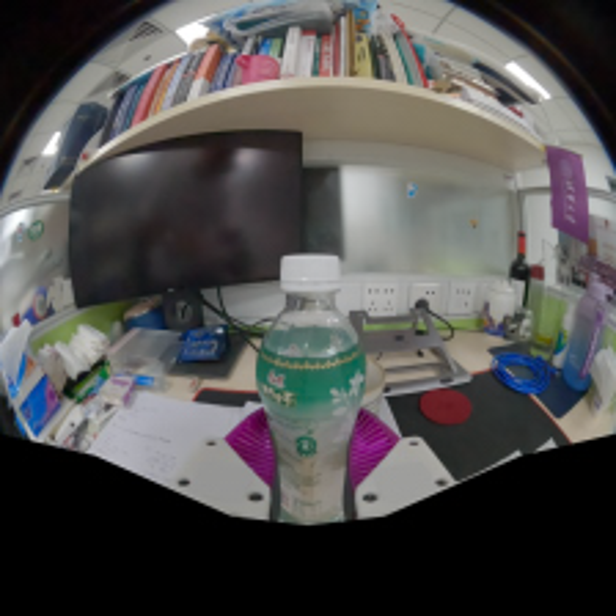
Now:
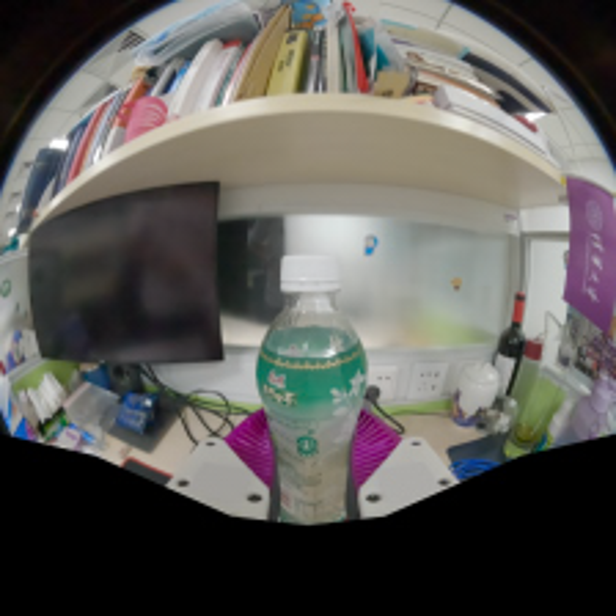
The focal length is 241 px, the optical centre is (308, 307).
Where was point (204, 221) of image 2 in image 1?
[292, 161]
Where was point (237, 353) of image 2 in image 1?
hidden
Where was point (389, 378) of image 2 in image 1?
[434, 292]
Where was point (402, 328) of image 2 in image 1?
[439, 256]
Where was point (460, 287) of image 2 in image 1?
[477, 226]
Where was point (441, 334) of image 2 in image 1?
[466, 262]
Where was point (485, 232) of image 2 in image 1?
[490, 188]
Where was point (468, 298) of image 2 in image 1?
[483, 236]
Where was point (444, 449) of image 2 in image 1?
[485, 349]
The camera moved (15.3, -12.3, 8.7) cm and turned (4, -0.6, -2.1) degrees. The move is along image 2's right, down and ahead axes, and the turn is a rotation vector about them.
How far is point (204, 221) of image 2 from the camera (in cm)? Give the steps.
In image 1: (292, 161)
Lens distortion: too large to triangulate
Depth by eye ≈ 35.0 cm
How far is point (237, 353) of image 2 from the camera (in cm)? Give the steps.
In image 1: hidden, so can't triangulate
Depth by eye ≈ 45.9 cm
